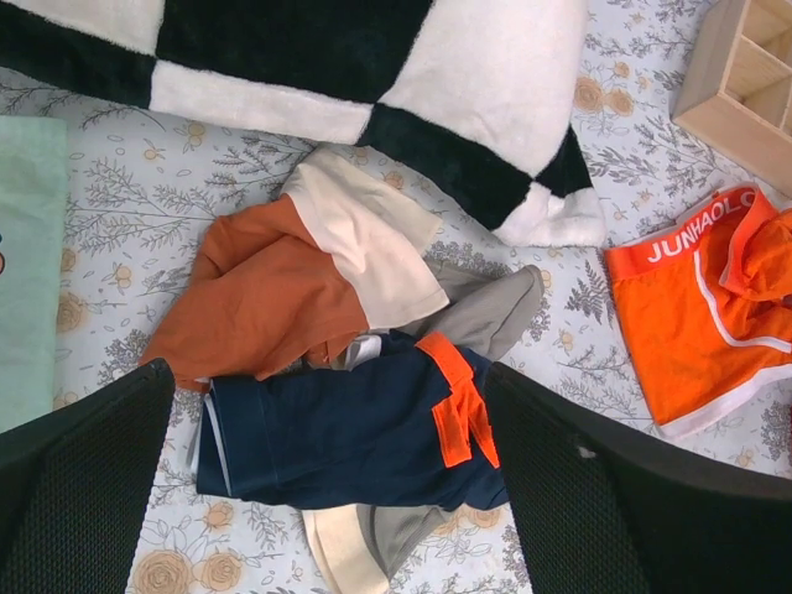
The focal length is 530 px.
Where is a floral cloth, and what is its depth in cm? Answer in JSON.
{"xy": [166, 170], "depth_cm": 42.1}
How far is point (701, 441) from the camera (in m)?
0.499
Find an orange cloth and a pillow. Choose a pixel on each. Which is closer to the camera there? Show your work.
Orange cloth: pixel (723, 284), depth ≈ 50.9 cm
Pillow: pixel (434, 81), depth ≈ 34.9 cm
Compare the depths: 34.9 < 50.9
Answer: pillow
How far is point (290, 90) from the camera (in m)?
0.340
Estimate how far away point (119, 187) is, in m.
0.410
